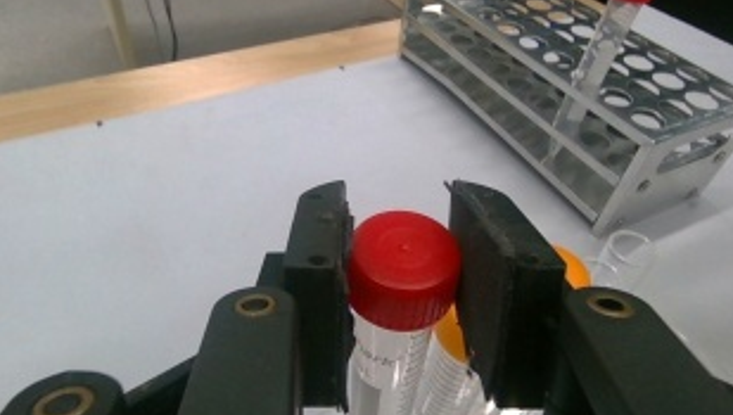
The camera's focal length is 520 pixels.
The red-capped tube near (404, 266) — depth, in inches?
3.8 inches, roughly.

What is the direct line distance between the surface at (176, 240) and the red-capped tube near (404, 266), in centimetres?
Somewhere around 22.4 centimetres.

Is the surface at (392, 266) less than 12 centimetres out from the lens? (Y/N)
Y

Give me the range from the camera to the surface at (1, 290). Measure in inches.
About 10.0 inches from the camera.

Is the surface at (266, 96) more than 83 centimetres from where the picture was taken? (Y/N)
N

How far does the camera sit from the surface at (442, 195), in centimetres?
I'd say 33.9 centimetres.

